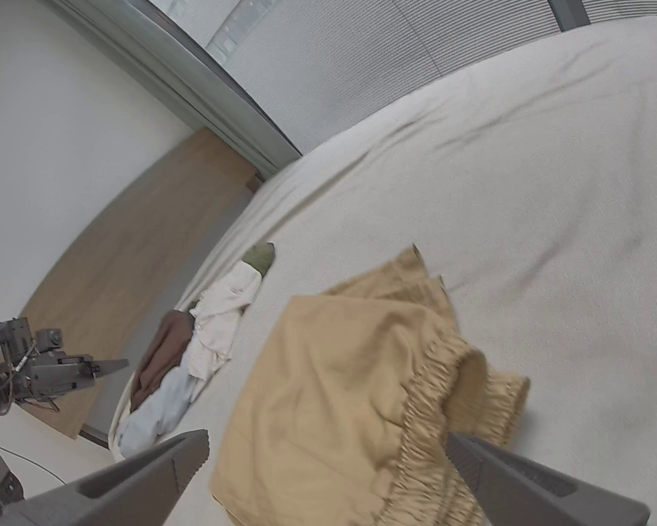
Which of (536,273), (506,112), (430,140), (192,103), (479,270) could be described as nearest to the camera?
(536,273)

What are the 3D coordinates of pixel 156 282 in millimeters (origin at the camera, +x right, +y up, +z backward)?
(-683, -60, -926)

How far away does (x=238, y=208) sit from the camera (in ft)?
4.267

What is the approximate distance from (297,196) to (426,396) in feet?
2.358

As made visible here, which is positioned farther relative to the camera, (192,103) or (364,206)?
(192,103)

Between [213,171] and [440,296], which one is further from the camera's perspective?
[213,171]

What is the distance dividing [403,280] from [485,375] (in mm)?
157

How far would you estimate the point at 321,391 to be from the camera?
0.193 m

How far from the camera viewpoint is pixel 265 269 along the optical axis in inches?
21.00

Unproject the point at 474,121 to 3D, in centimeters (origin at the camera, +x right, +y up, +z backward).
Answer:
(25.3, 25.5, -40.4)

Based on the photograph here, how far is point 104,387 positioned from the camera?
2.201 ft

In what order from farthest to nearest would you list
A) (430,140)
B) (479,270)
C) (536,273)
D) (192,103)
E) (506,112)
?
(192,103)
(430,140)
(506,112)
(479,270)
(536,273)

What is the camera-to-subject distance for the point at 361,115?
113.9cm

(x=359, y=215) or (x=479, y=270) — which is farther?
(x=359, y=215)

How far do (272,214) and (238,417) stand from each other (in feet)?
2.224

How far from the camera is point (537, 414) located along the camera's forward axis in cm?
11.1

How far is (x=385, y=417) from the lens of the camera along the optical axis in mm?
147

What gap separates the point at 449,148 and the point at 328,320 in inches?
13.64

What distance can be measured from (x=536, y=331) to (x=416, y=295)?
103 millimetres

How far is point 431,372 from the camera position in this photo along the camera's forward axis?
11.3 cm

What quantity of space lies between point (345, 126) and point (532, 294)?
4.076 feet

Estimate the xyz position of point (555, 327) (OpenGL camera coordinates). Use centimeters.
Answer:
(15.2, -3.7, -13.6)

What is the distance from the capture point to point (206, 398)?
0.369 metres
